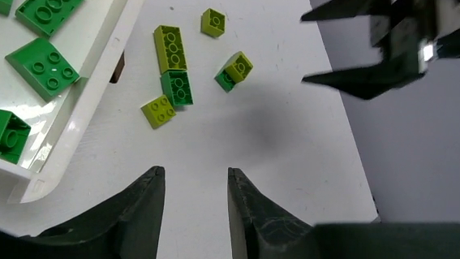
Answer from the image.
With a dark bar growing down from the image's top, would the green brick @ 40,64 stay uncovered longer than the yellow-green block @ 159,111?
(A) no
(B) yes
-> A
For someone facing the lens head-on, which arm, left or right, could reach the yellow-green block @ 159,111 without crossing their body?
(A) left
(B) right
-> B
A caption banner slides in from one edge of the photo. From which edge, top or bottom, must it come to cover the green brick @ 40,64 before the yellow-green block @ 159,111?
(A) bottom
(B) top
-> B
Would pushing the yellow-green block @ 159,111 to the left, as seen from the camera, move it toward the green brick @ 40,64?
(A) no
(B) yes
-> B
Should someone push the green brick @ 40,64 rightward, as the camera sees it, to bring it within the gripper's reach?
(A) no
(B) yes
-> B
